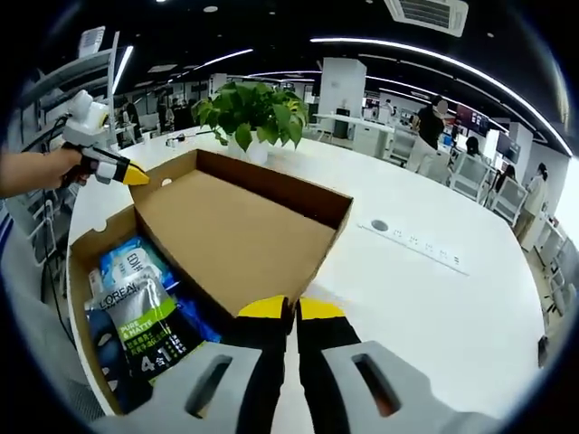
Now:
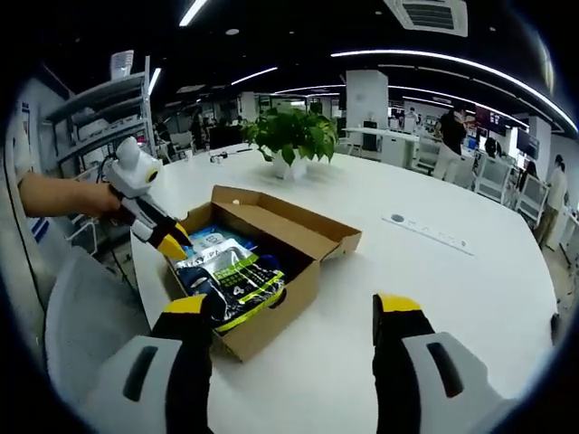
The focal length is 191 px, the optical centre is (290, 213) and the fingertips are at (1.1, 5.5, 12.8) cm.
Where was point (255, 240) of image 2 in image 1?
[175, 271]
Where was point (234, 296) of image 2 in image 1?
[143, 373]
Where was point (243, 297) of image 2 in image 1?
[153, 379]
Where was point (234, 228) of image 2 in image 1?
[156, 246]
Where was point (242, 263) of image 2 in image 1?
[155, 315]
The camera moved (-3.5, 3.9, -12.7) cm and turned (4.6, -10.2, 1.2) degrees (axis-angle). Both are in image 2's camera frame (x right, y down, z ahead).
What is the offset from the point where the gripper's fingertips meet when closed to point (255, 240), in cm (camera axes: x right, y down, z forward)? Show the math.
Match in image 1: (175, 271)
Lens distortion: too large to triangulate
Depth ≈ 32.3 cm
Right of the camera = (x − centre x) × depth ÷ focal length = (255 − 290) × 32.3 ÷ 191 = -5.9 cm
Down from the camera = (y − centre y) × depth ÷ focal length = (240 − 213) × 32.3 ÷ 191 = 4.6 cm
From the fingertips = (right, down, depth) − fingertips = (-5.9, 4.6, 32.3) − (1.1, 5.5, 12.8) = (-7.0, -0.9, 19.5) cm
Between the fingers? no
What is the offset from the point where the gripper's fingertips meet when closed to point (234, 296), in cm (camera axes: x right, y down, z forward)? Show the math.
Match in image 1: (143, 373)
Lens distortion: too large to triangulate
Depth ≈ 21.2 cm
Right of the camera ≈ -6.8 cm
Down from the camera ≈ 10.1 cm
From the fingertips = (right, down, depth) − fingertips = (-6.8, 10.1, 21.2) − (1.1, 5.5, 12.8) = (-7.9, 4.6, 8.4) cm
Between the fingers? no
